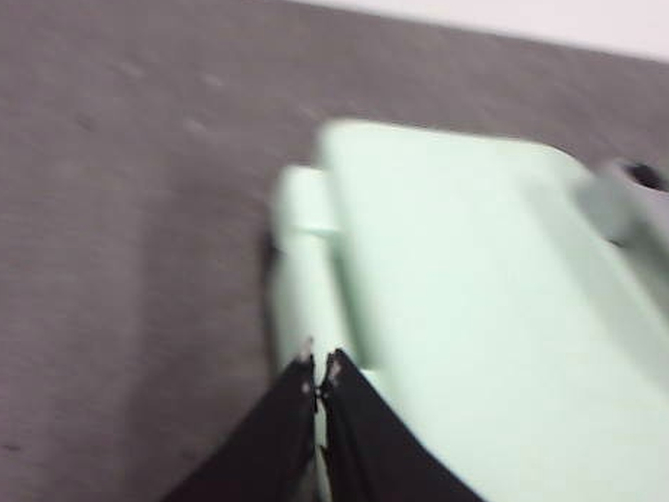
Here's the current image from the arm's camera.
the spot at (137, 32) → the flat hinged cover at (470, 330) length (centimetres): 42.7
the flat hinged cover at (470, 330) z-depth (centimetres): 26.7
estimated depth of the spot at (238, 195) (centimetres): 43.3
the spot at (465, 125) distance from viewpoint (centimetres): 57.5
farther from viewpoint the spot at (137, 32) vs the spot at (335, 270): spot at (137, 32)
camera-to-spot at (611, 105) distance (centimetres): 67.2
